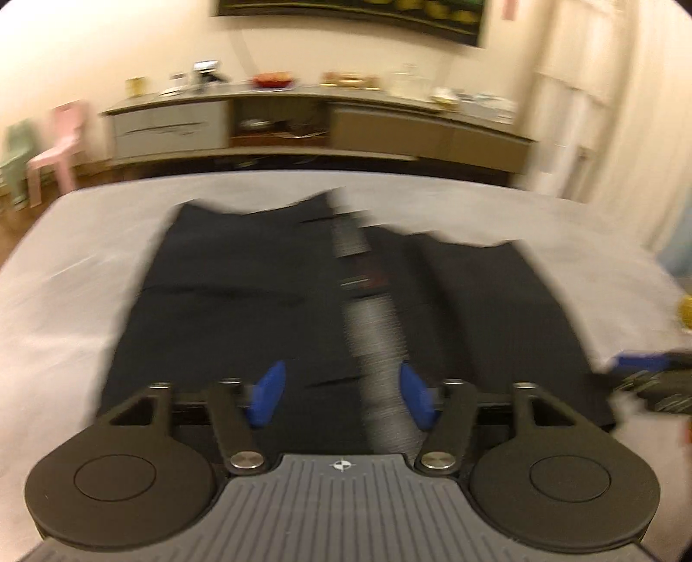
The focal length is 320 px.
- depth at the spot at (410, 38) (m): 1.3
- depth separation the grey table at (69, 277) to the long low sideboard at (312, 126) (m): 1.3
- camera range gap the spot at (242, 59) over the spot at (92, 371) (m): 1.1
